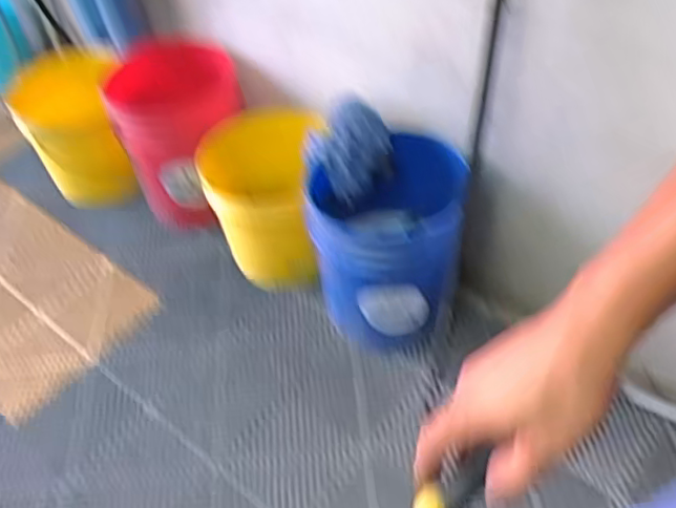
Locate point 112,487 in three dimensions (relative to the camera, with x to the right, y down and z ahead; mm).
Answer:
(-424, 439, 1305)

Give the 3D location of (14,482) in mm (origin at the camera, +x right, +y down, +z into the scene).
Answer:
(-620, 437, 1329)

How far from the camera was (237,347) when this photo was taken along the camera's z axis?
1.483 m

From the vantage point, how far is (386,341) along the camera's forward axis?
1.395 metres

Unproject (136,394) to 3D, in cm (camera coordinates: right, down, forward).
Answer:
(-41.7, 29.1, 144.0)

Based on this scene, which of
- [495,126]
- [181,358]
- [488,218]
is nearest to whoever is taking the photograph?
[495,126]

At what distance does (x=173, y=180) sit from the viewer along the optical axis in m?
1.617

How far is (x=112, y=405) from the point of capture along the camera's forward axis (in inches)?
56.33

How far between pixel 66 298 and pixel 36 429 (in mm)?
323

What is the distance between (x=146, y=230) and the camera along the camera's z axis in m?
1.718

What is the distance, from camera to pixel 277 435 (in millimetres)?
1352

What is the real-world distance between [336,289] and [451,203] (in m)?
0.273

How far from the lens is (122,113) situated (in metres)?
1.507

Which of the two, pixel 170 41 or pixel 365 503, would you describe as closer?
pixel 365 503

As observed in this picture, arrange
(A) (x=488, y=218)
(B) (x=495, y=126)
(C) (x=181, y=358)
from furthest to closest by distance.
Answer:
(C) (x=181, y=358)
(A) (x=488, y=218)
(B) (x=495, y=126)

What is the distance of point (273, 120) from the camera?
143.0 centimetres

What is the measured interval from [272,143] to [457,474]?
107.3 cm

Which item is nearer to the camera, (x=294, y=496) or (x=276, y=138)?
(x=294, y=496)

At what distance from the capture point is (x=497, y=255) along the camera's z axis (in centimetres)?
140.4

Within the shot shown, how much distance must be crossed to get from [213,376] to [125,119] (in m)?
0.588

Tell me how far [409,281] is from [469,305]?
289 millimetres

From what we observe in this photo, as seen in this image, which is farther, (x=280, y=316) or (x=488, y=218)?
(x=280, y=316)

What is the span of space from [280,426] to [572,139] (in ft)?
2.517
